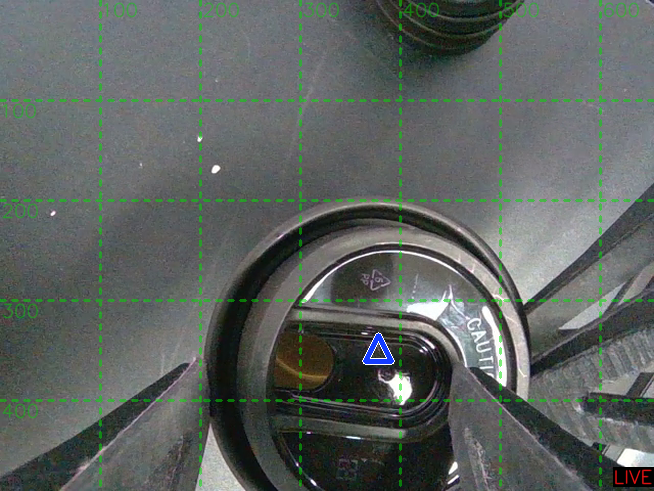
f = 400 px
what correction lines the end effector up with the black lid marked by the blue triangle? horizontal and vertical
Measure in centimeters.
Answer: right: 1.1cm / up: 0.8cm
